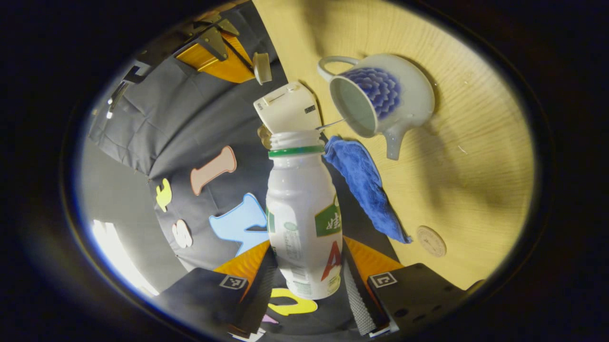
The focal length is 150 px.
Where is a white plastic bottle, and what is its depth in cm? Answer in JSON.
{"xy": [303, 210], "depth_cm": 8.9}
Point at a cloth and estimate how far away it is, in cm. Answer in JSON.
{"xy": [348, 156], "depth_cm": 39.3}
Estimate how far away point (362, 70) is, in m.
0.072
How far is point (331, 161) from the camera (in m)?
0.461
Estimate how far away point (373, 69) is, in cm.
6.8
